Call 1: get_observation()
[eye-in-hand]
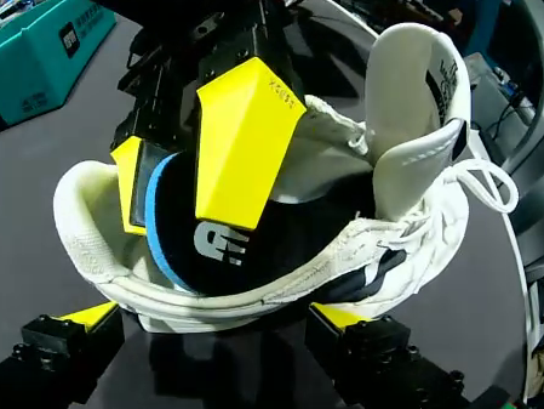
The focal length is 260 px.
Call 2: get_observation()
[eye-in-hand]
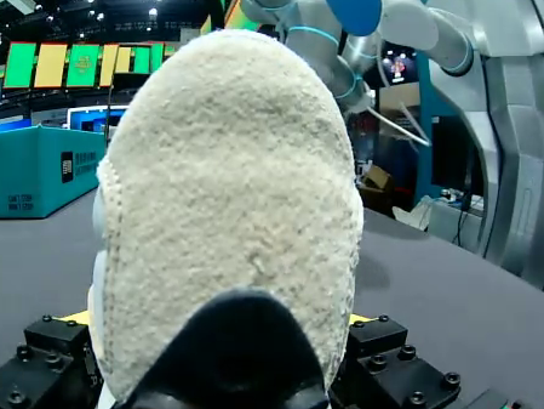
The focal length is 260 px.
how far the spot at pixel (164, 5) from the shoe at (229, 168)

5.888 m

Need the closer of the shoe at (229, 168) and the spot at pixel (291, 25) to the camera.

The shoe at (229, 168)

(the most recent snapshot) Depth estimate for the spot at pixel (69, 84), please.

3.735 m

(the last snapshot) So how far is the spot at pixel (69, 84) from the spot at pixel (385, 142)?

6.378 m

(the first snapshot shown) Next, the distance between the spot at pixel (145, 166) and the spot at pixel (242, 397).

0.159 m

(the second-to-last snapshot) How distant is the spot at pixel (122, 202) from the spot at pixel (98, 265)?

0.026 m

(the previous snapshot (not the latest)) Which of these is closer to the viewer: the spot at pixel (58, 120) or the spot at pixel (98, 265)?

The spot at pixel (98, 265)

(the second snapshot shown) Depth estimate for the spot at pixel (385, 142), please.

4.118 m

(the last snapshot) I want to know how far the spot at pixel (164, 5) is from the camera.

3.746 m

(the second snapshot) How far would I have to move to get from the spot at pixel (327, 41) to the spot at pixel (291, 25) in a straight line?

0.073 m

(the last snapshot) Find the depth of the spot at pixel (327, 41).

0.387 m

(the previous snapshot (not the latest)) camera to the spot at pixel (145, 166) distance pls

0.090 m

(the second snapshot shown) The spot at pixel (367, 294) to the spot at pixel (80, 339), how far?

0.192 m

